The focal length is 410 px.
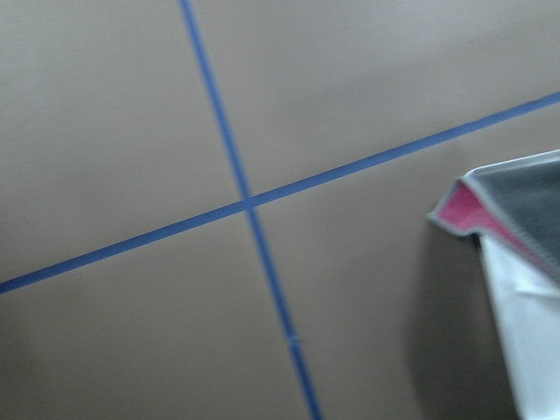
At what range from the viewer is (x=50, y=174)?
1.269 ft

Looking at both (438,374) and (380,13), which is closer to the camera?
(438,374)

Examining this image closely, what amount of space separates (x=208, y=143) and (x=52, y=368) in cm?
25.3

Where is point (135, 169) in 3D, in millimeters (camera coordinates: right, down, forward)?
(-138, -41, 388)

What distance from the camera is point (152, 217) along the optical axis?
384 millimetres

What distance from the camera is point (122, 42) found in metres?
0.399

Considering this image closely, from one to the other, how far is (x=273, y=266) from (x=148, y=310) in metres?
0.122

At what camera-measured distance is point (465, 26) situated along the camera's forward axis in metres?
0.404

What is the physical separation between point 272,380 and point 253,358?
2.6 centimetres

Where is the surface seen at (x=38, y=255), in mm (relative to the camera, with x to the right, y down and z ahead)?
(-226, 41, 380)

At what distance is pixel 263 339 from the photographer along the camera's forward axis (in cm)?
37.6

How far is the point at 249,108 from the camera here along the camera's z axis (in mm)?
395

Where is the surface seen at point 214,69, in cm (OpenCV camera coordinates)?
(-6.4, -14.0, 39.8)

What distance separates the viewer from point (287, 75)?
39.8 cm

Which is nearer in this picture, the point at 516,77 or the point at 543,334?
the point at 543,334

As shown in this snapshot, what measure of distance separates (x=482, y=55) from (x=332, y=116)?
16.2 cm

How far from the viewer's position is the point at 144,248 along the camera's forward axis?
382 mm

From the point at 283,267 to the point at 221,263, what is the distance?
58 millimetres

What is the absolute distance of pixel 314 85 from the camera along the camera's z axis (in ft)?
1.303

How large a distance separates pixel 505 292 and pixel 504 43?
24.5cm
